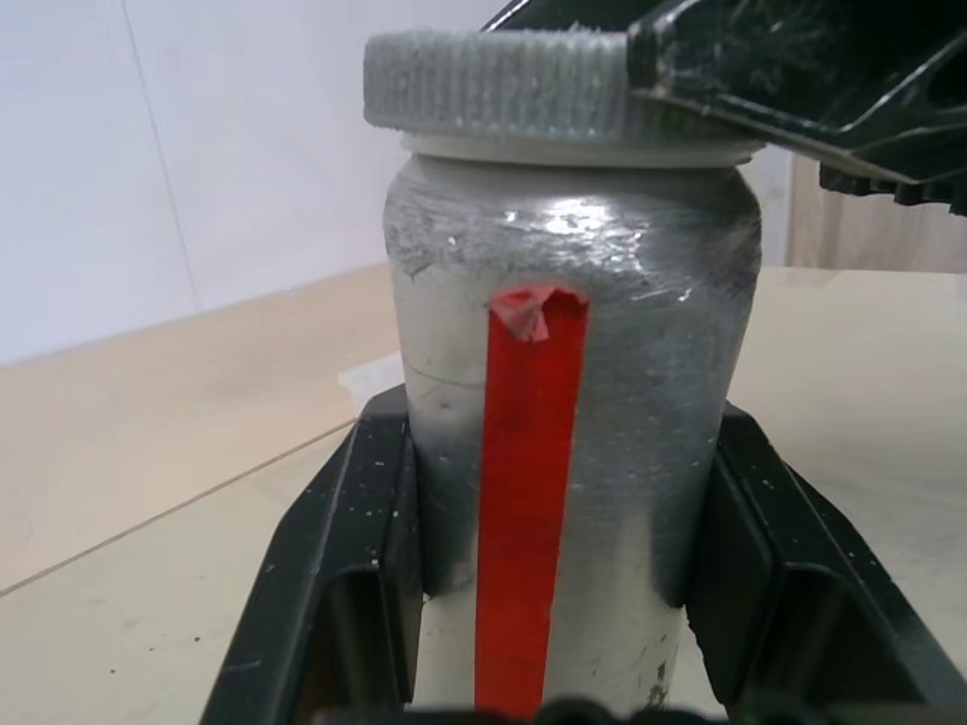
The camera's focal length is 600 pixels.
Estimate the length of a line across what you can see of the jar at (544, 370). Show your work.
Real size: about 3.7 cm
Opposite edges: (405, 377), (734, 362)
Apparent size = sqrt((734 - 405)^2 + (377 - 362)^2) = 329 px
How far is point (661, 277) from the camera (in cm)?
5.7
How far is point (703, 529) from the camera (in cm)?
7.4
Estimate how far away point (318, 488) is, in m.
0.068
